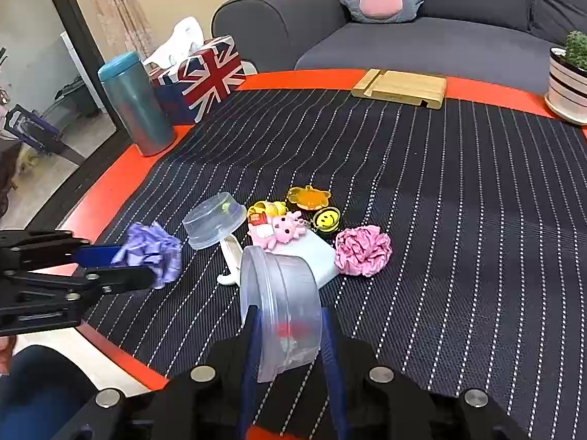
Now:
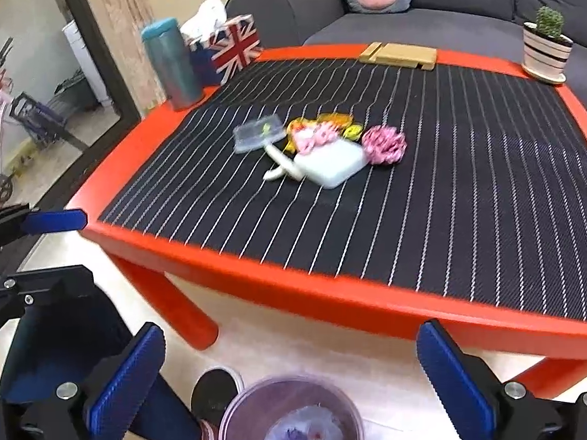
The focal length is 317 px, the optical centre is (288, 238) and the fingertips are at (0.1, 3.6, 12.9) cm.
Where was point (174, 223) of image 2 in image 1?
[125, 325]
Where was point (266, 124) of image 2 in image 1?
[226, 203]
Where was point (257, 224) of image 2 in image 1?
[205, 347]
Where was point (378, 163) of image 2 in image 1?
[354, 275]
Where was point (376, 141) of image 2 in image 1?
[352, 250]
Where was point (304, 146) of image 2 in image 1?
[263, 245]
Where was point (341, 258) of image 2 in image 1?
[290, 410]
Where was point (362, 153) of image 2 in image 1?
[333, 263]
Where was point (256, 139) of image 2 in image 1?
[209, 231]
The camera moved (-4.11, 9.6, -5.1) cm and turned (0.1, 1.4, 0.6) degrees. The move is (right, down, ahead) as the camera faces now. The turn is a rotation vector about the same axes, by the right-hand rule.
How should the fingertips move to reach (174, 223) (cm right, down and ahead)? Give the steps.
Same point in image 1: (125, 325)
Lens distortion: too large to triangulate
Depth by eye ≈ 29.9 cm
Right of the camera ≈ -11.3 cm
Down from the camera ≈ -1.4 cm
Offset = (right, down, depth) − fingertips = (-11.3, -1.4, 29.9) − (0.1, 3.6, 12.9) = (-11.4, -5.0, 17.0) cm
Would the fingertips close on that exact spot? no
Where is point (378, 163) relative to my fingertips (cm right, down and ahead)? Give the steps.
Same point in image 1: (354, 275)
Lens distortion: small
Corrected for the turn = (354, 275) rotated by (-0.1, -1.4, -0.6) degrees = (346, 275)
Shift in y = 275 − 163 = 112 px
Pixels from centre = 275 − 238 = 37 px
Depth = (focal length × move down − pixels from centre × move ahead) ÷ shift = (317 × 9.6 − 37 × (-5.1)) ÷ 112 = (3043.2 − (-188.7)) ÷ 112 = 3231.9 ÷ 112 = 28.9 cm
Right of the camera ≈ 8.6 cm
Down from the camera ≈ -7.1 cm
Offset = (right, down, depth) − fingertips = (8.6, -7.1, 28.9) − (0.1, 3.6, 12.9) = (8.5, -10.7, 16.0) cm
Would the fingertips close on that exact spot? no
